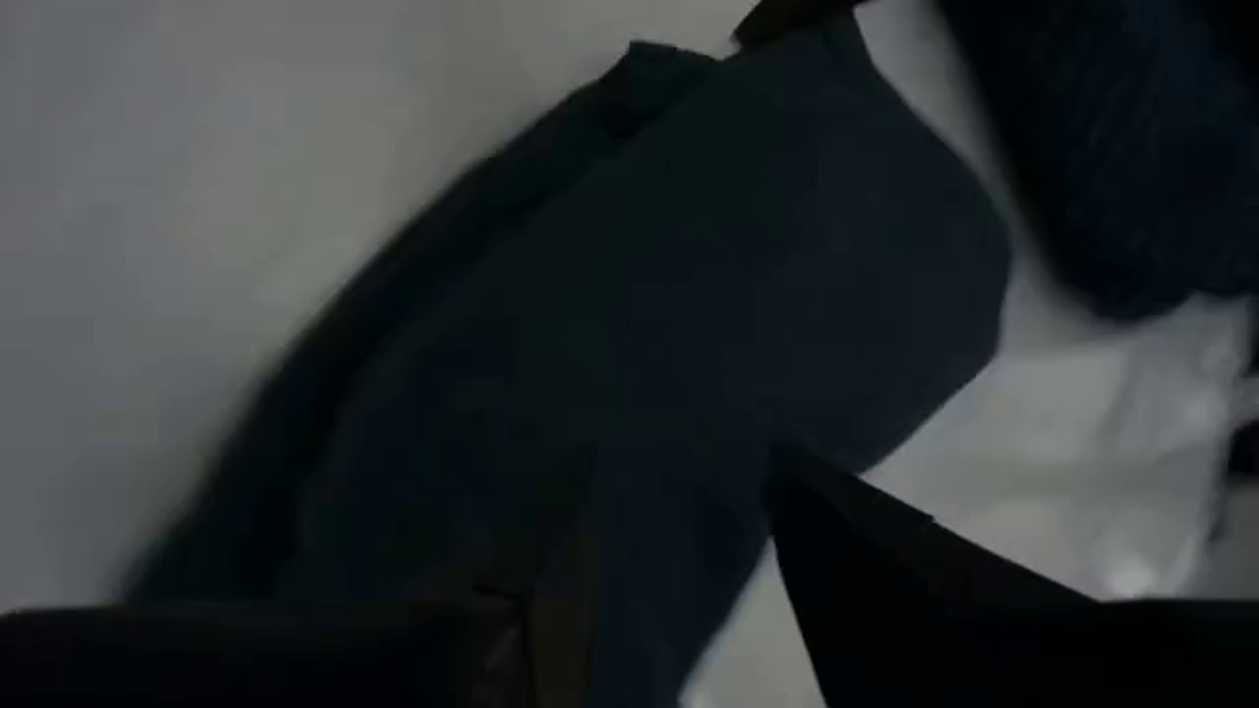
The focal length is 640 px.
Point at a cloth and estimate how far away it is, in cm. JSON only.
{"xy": [719, 294], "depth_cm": 21.3}
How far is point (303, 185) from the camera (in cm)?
17.6
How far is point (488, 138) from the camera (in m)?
0.20
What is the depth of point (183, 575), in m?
0.15
